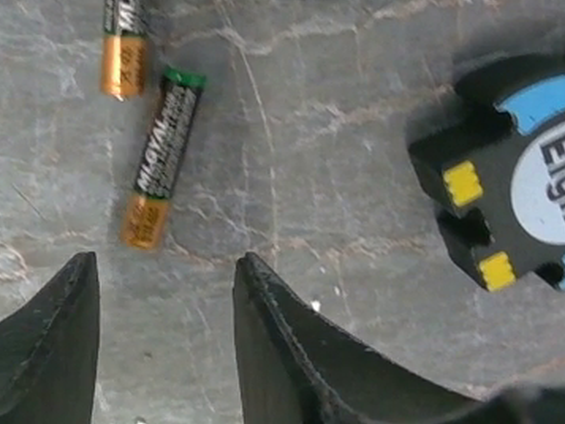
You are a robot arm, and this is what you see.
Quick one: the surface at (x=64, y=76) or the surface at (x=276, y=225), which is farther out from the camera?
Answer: The surface at (x=276, y=225)
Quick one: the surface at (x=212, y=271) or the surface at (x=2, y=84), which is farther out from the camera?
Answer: The surface at (x=212, y=271)
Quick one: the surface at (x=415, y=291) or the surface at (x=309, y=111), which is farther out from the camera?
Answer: The surface at (x=415, y=291)
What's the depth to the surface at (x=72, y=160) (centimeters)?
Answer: 15.4 centimeters
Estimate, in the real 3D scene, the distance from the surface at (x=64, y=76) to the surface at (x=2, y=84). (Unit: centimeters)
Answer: 1.4 centimeters
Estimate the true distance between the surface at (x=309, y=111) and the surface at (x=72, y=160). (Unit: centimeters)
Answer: 5.7 centimeters
